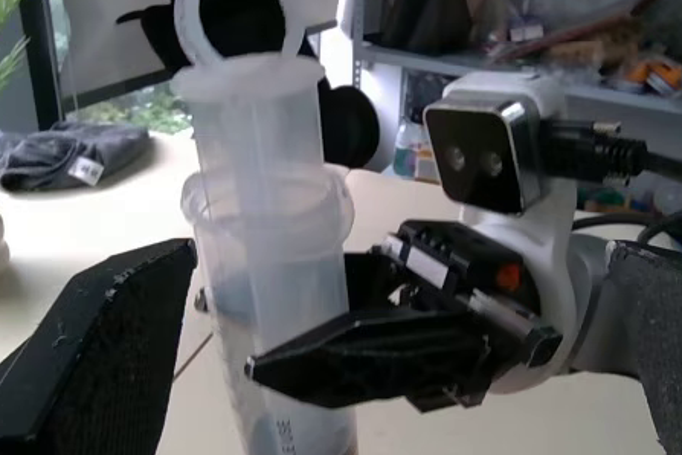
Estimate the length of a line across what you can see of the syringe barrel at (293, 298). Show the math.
Physical size ≈ 4.0 cm
Opposite edges: (214, 316), (345, 287)
Apparent size = √((345 - 214)² + (316 - 287)²) = 134 px
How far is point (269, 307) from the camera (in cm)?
17.2
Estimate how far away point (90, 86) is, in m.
1.099
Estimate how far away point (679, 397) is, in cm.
7.9
